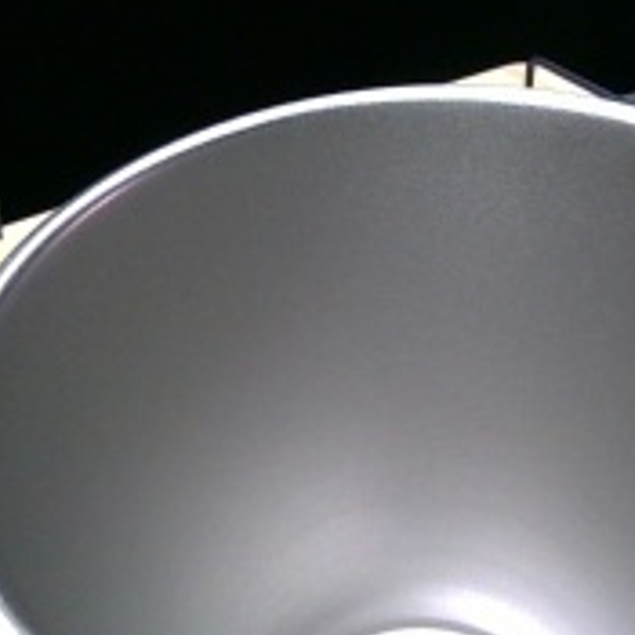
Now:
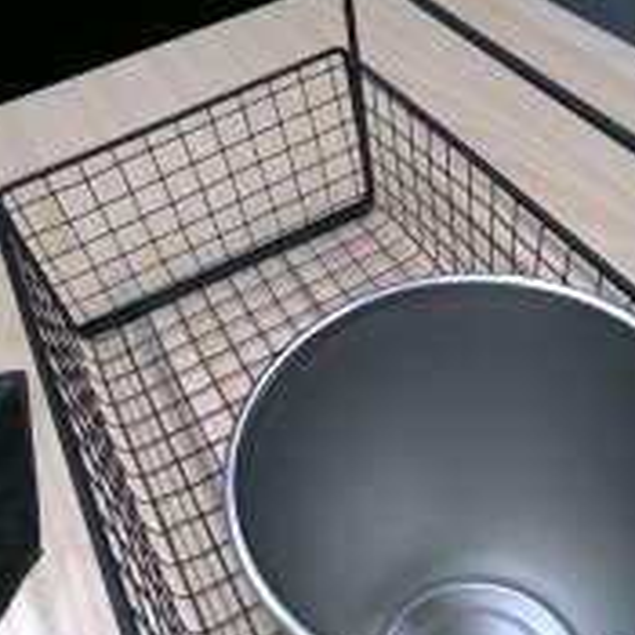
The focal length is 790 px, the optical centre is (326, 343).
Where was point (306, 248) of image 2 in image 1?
hidden
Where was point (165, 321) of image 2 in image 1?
hidden
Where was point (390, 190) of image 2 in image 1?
hidden
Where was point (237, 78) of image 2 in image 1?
hidden
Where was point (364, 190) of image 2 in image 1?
hidden
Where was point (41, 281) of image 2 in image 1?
hidden
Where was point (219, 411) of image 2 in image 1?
hidden
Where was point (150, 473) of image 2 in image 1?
hidden
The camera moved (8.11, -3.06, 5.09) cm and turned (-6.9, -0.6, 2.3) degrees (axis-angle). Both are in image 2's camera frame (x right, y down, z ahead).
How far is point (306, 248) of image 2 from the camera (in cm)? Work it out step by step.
Match in image 1: hidden, so can't triangulate
Depth ≈ 35.1 cm
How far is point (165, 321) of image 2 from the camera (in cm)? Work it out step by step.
Match in image 1: hidden, so can't triangulate
Depth ≈ 33.3 cm
